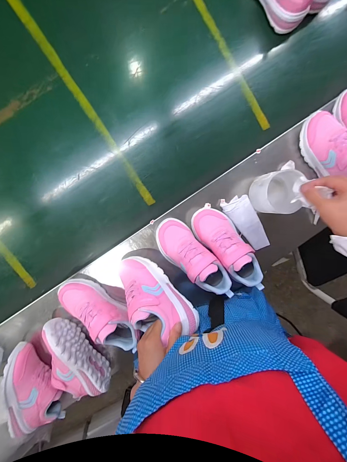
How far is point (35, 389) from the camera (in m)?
0.416
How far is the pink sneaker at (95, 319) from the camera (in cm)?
43.8
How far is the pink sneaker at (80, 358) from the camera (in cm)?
45.3
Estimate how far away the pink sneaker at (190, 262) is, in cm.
45.3
